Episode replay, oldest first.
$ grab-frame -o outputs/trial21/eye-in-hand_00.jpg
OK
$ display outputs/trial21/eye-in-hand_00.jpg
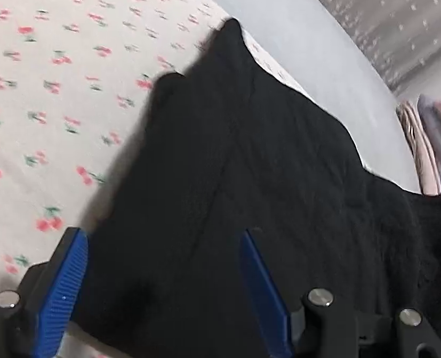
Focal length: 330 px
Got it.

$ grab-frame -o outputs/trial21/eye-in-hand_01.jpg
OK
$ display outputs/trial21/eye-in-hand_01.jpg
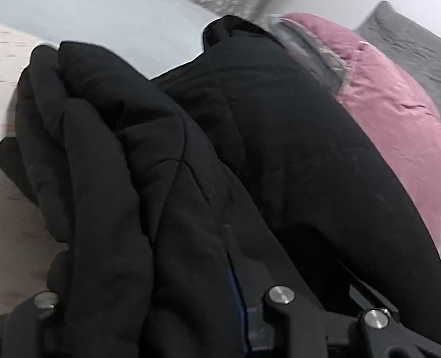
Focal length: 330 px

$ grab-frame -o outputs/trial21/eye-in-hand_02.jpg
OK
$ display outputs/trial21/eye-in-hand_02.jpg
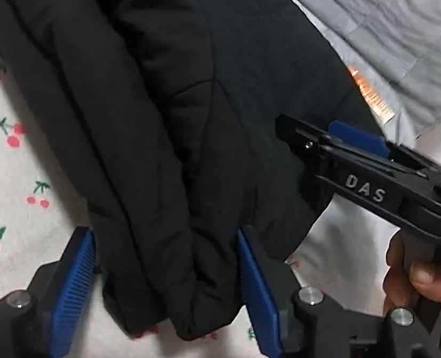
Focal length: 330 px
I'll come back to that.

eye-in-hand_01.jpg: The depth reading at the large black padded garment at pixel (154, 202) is 11.1 centimeters.
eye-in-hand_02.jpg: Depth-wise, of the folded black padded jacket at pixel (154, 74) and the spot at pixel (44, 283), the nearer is the spot at pixel (44, 283).
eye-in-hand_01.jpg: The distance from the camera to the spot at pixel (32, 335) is 6.2 centimeters.
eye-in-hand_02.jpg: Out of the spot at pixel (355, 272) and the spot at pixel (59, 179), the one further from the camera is the spot at pixel (355, 272).
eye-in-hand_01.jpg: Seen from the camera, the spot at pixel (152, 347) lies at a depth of 8.1 centimeters.
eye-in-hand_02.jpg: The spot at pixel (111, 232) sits 10.9 centimeters from the camera.
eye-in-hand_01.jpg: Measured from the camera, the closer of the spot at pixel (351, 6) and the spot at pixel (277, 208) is the spot at pixel (277, 208).
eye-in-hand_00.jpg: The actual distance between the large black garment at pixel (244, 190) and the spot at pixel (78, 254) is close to 16.5 centimeters.
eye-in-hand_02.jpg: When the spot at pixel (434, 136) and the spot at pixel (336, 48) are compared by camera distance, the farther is the spot at pixel (434, 136).
